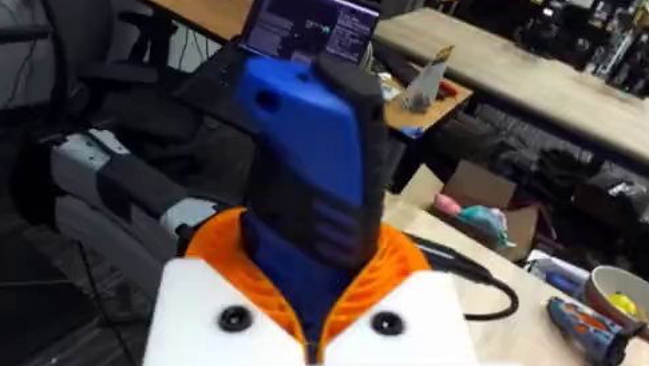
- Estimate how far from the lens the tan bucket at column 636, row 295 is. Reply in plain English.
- It's about 0.93 m away.
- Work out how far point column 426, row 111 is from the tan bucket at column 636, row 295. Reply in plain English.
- approx 0.85 m
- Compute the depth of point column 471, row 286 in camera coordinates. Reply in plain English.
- It's 0.80 m away.
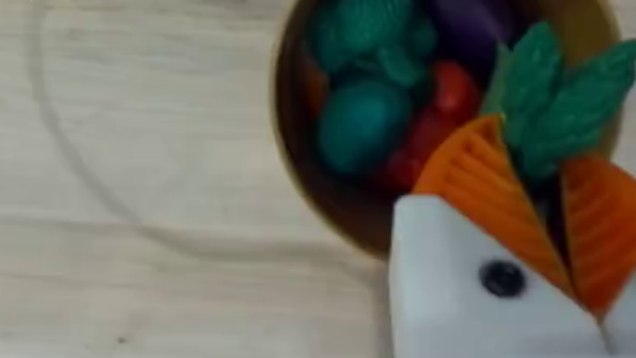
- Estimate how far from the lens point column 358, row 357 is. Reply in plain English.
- It's about 0.35 m away.
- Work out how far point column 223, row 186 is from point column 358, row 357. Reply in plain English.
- approx 0.13 m
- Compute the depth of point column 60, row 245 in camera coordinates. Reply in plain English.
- It's 0.35 m away.
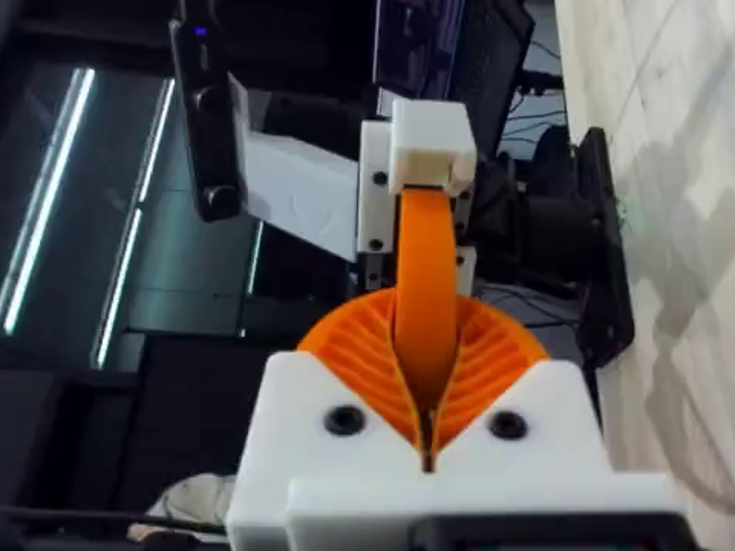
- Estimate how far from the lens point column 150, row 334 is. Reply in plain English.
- It's about 1.83 m away.
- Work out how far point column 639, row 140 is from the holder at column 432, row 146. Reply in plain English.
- approx 0.25 m
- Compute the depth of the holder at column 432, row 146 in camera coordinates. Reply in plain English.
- It's 0.22 m away.
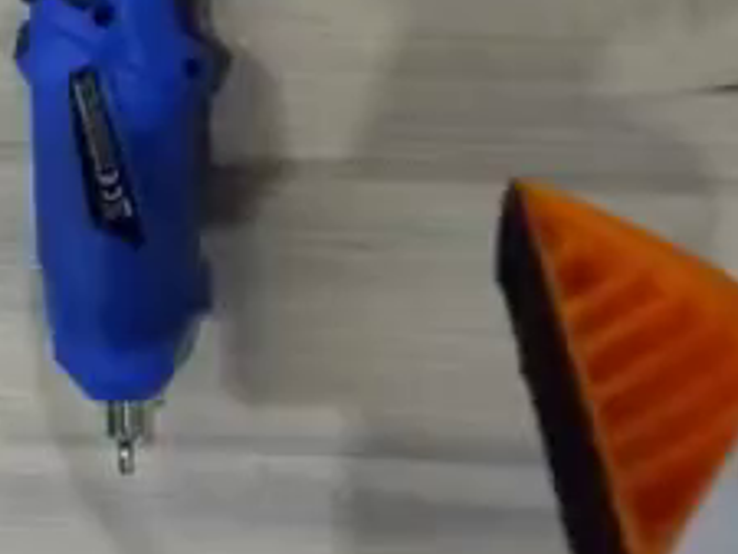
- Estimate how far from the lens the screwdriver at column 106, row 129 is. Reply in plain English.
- It's about 0.32 m away.
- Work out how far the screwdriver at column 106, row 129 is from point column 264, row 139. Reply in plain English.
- approx 0.06 m
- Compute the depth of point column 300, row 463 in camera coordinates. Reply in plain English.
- It's 0.39 m away.
